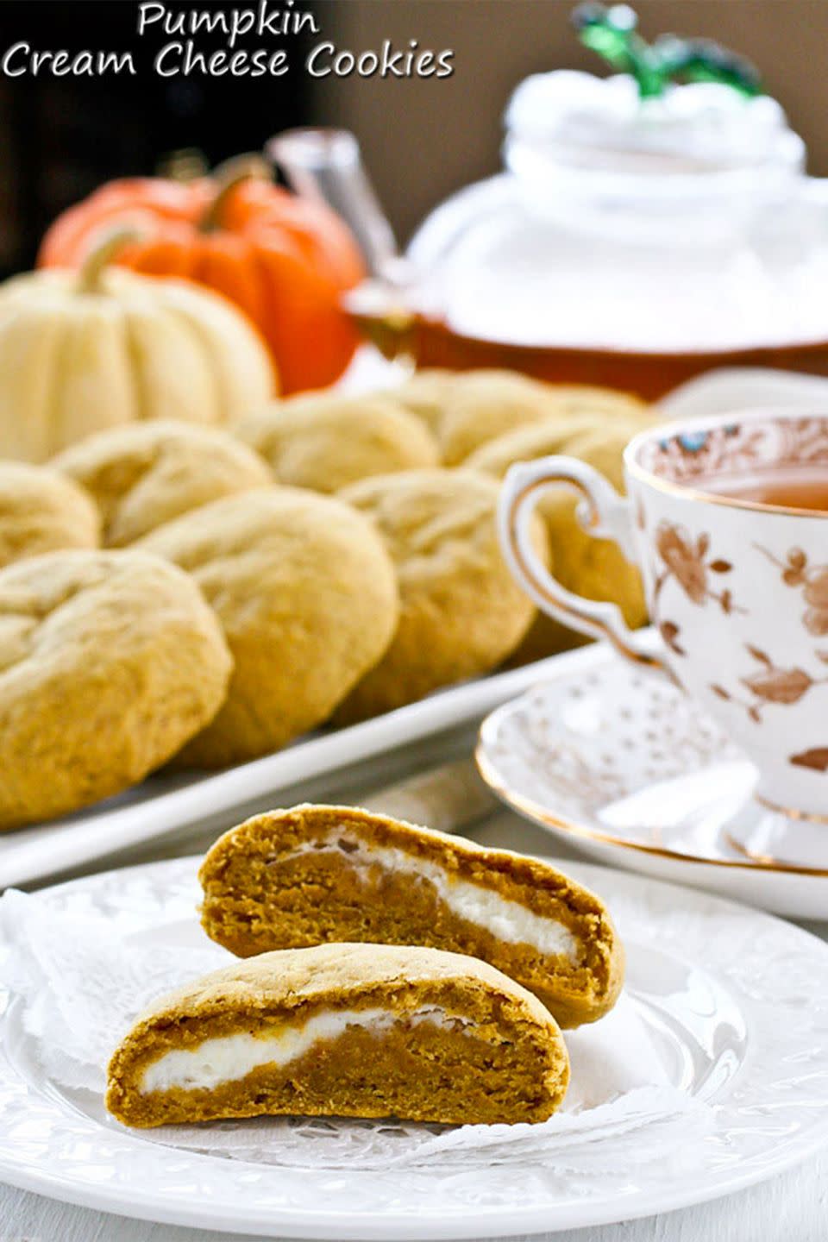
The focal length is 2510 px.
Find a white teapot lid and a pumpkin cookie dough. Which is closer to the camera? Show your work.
White teapot lid: at (650, 124), depth ≈ 70.9 cm
Pumpkin cookie dough: at (341, 1041), depth ≈ 36.3 cm
Compare the depths: 36.3 < 70.9
Answer: pumpkin cookie dough
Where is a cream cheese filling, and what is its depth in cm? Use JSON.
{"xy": [271, 1046], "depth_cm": 36.4}
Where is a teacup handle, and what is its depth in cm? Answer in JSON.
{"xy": [595, 524], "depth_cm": 49.0}
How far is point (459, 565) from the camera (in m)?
0.516
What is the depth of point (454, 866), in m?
0.385
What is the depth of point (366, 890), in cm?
38.8
